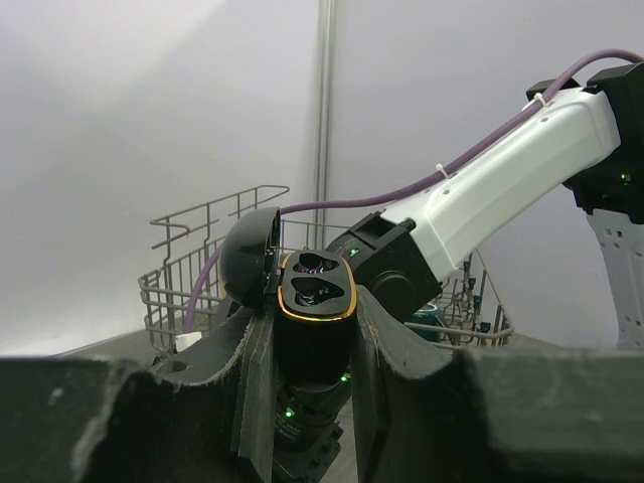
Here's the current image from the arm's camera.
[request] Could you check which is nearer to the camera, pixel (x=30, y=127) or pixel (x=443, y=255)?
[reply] pixel (x=443, y=255)
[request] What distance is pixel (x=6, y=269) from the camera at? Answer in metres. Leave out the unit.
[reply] 0.589
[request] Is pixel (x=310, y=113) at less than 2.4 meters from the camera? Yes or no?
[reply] yes
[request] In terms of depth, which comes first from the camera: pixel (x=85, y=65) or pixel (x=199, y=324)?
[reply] pixel (x=85, y=65)
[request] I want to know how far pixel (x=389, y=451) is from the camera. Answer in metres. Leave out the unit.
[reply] 0.063
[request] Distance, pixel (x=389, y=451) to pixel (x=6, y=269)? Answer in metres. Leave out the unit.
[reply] 0.718
